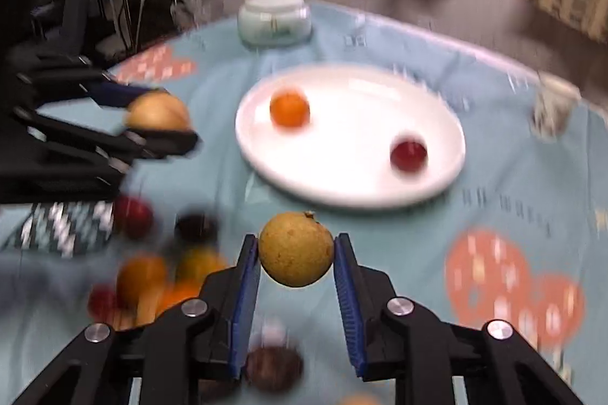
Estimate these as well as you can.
checking depth order, the small yellow-brown fruit at column 295, row 247 or the white plate nearer the camera? Answer: The small yellow-brown fruit, it seems.
What's the actual width across the small yellow-brown fruit at column 295, row 247? In centimeters, please. Answer: Approximately 2.5 cm.
Where along the depth axis is the paper cup at column 557, row 98, counting from the camera? In centimeters, please. Answer: 35.5 cm.
